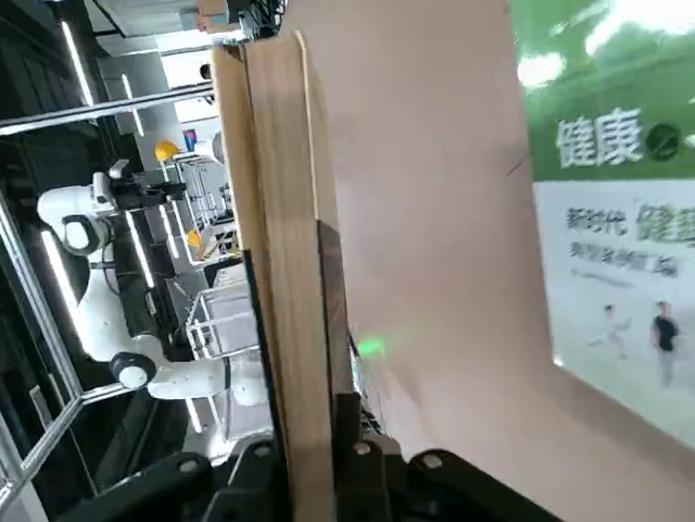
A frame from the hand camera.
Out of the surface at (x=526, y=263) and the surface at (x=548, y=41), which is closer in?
surface at (x=548, y=41)

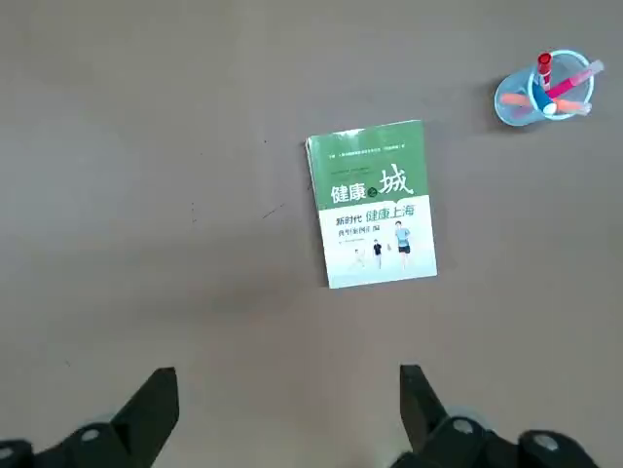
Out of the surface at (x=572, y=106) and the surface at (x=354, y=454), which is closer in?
surface at (x=572, y=106)

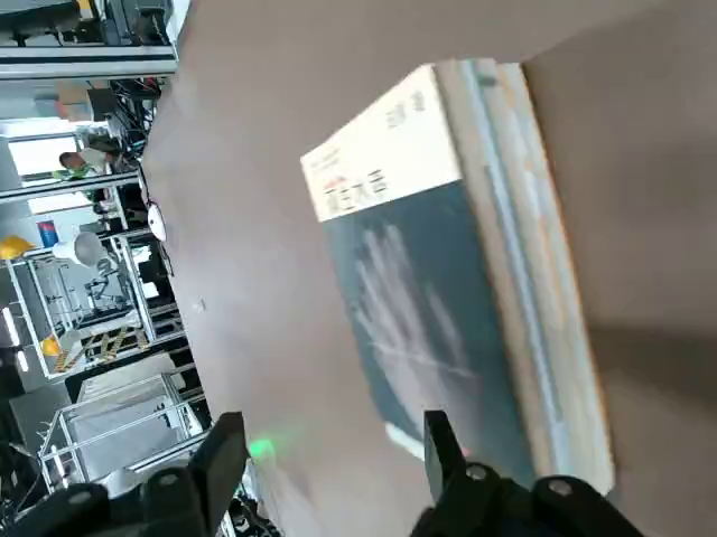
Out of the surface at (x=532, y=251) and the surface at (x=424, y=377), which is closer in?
surface at (x=532, y=251)

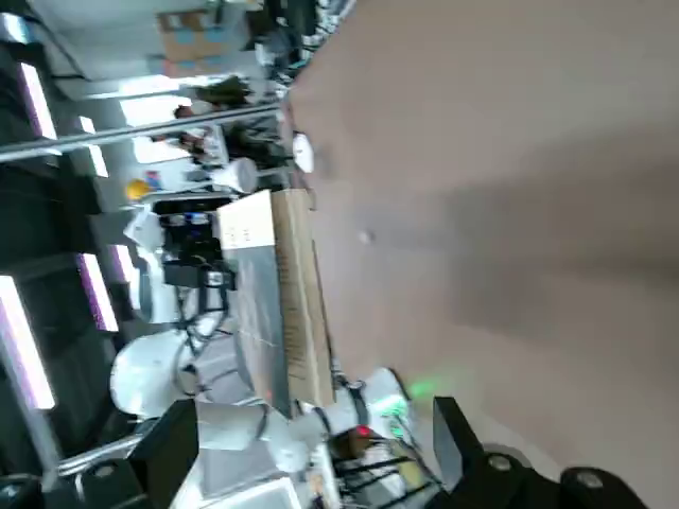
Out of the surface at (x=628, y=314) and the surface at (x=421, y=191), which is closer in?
surface at (x=628, y=314)

